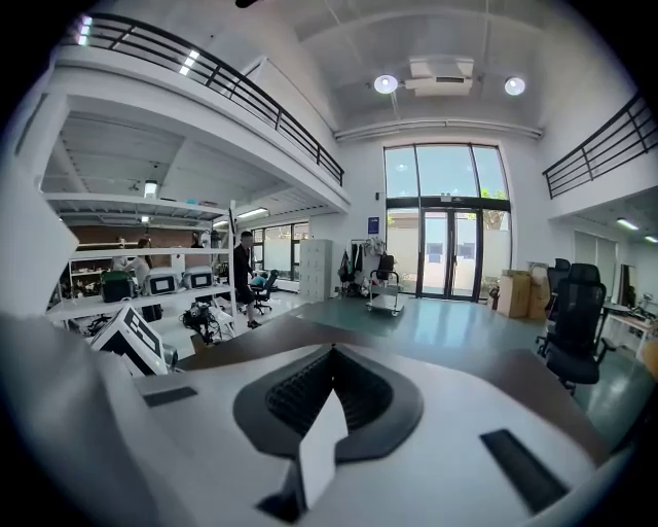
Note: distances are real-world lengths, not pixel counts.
The point at (x=387, y=201) lies at a distance from the point at (x=413, y=335) of about 3.60 m.
The point at (x=343, y=129) lies at a distance from the point at (x=409, y=180) of about 2.66 m.
The point at (x=434, y=146) lies at a distance from the point at (x=238, y=186) of about 5.46 m.
The camera is separated from the point at (x=343, y=129) by 3.99 m.
The point at (x=409, y=180) appears at a camera distance of 3.86 m.
The point at (x=238, y=186) and the point at (x=387, y=201) differ in depth, and the closer of them is the point at (x=238, y=186).
Relative to the camera, the point at (x=434, y=146) sits at a depth of 3.44 m.
From the camera's viewpoint, the farther of the point at (x=413, y=335) and the point at (x=341, y=237) is the point at (x=341, y=237).
